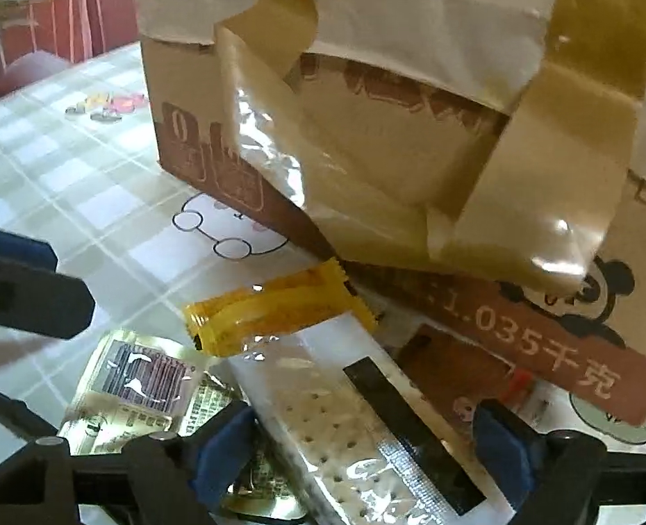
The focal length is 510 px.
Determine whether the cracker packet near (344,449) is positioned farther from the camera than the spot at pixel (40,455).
Yes
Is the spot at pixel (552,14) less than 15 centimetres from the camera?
Yes
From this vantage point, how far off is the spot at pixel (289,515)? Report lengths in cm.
13.5 centimetres
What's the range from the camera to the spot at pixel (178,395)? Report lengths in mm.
167 millimetres
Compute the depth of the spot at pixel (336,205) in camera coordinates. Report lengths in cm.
11.3 centimetres
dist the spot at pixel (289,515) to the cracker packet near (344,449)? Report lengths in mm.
33 millimetres
